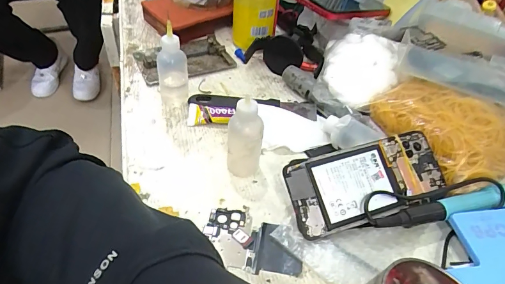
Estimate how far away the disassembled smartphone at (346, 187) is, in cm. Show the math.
Edges: (291, 205), (436, 159)
True span across the line of sight ≈ 14.4 cm
Apparent span = sqrt((436 - 291)^2 + (205 - 159)^2) = 152 px
Focal length ≈ 360 px
Depth = focal length * true span / apparent span = 360 * 14.4 / 152 = 34.1 cm
